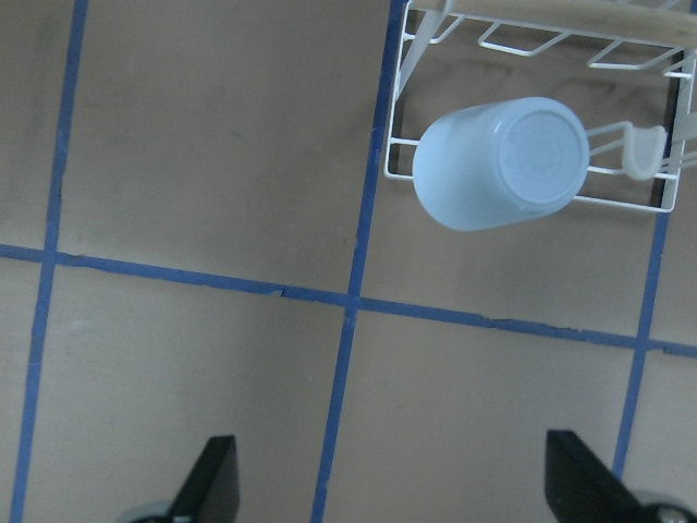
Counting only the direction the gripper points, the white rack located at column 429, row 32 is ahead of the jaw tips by 11 cm.
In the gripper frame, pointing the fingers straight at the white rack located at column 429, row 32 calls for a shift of 3 cm to the right and 16 cm up.
